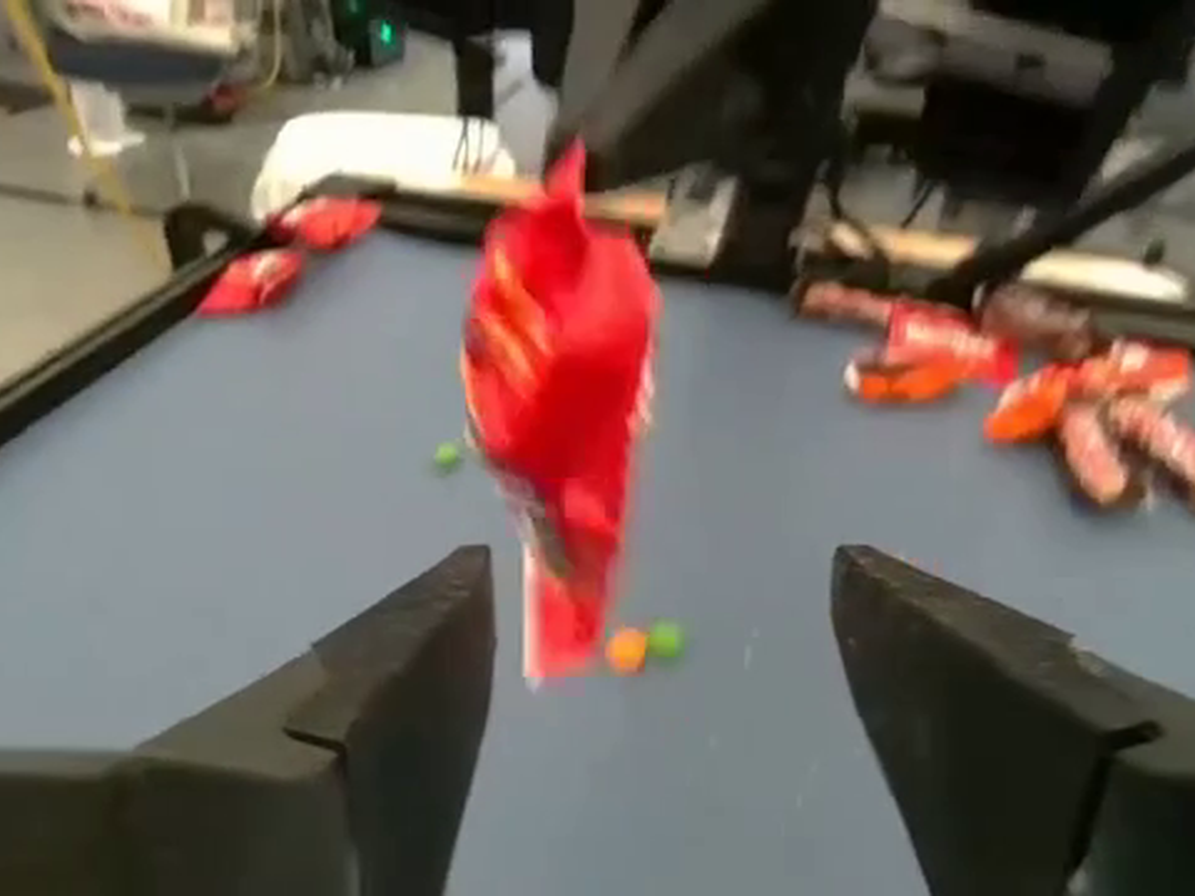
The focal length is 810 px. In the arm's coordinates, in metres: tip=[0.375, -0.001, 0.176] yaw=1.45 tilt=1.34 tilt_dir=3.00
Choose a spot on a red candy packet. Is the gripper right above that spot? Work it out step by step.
Red candy packet: at (561, 396)
Where the gripper would land: below the image
Error right in the image ≈ -0.016 m
Error up in the image ≈ 0.000 m
Image right, in the arm's axes = (cos(yaw), sin(yaw)) = (cos(1.45), sin(1.45)) = (0.121, 0.993)
Image up, in the arm's axes = (-sin(yaw), cos(yaw)) = (-0.993, 0.121)
Move = error right * image right + error up * image up = -0.016 * (0.121, 0.993) + 0.000 * (-0.993, 0.121) = (-0.002, -0.016) m
Goal = tip + move = (0.375, -0.001) + (-0.002, -0.016) = (0.373, -0.017) m
Distance to move = sqrt((-0.002)^2 + (-0.016)^2) = 0.016 m
Lined up (within 0.02 m)? 0.016 < 0.02, so yes
